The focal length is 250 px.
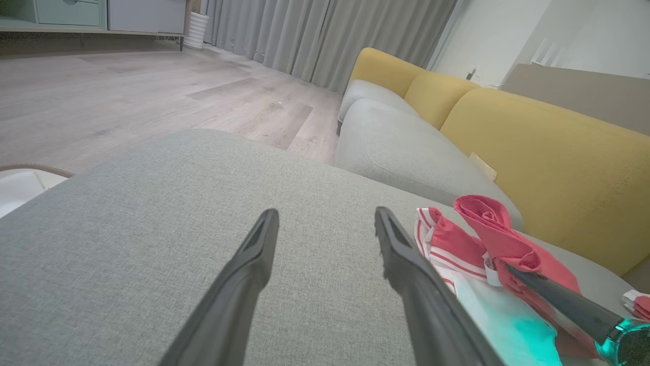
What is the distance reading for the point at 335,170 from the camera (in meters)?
0.482

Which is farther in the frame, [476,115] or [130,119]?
[476,115]

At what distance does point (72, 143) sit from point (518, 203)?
62.16 inches

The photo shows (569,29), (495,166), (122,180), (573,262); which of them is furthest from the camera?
(569,29)

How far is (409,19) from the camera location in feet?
10.288

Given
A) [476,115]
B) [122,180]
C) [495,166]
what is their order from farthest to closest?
[476,115], [495,166], [122,180]

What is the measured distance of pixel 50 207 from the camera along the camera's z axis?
22.1 cm

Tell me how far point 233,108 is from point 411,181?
1.384m

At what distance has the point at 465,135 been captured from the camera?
4.337ft

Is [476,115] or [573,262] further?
[476,115]

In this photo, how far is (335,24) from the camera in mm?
3218

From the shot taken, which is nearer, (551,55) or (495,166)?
(495,166)

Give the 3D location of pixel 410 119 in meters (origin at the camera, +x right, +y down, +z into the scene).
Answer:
(0.479, -0.418, 1.381)

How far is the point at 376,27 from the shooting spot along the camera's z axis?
3.208m

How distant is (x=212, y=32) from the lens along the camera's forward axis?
3.366 meters

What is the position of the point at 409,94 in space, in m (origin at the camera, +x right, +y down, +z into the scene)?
(0.876, -1.031, 2.551)

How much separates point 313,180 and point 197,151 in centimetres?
18.0

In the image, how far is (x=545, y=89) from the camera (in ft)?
4.254

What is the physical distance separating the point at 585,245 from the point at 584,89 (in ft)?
2.850

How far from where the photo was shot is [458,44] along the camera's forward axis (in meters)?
2.572

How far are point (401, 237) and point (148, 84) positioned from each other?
6.305 feet

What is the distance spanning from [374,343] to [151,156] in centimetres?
35.0

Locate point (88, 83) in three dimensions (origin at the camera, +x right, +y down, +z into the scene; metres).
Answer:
(-1.235, -0.576, 1.233)
